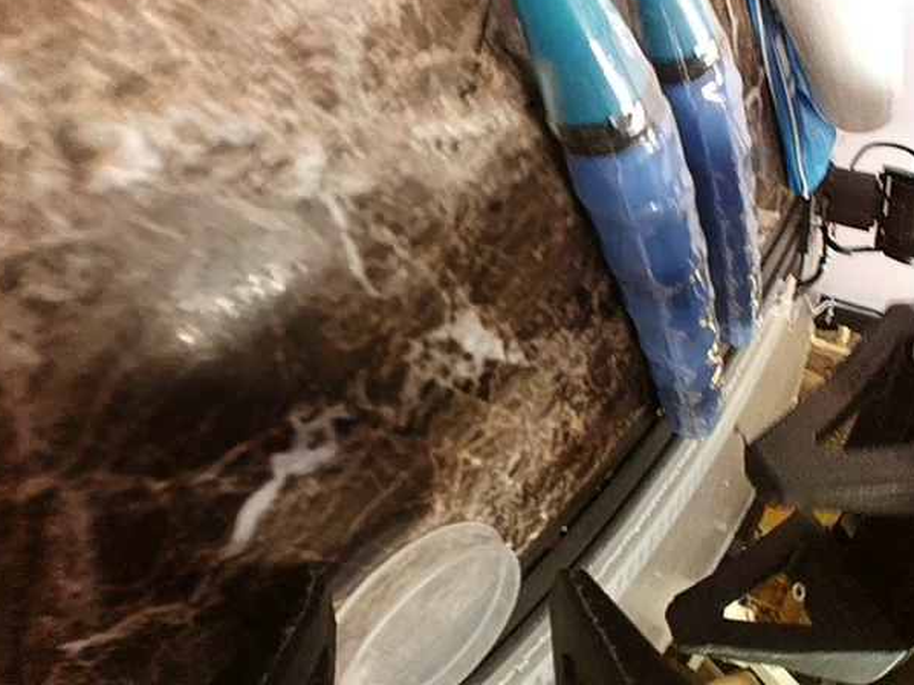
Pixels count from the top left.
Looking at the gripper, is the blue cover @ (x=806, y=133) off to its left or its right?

Right.

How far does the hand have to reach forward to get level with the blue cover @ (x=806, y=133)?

Around 22.8 centimetres.

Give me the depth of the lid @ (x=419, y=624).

Around 12.3 centimetres.

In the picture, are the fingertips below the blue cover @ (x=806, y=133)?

Yes.

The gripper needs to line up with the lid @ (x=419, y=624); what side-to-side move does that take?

Left by 0.6 centimetres.

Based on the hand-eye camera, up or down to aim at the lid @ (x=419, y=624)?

Down.

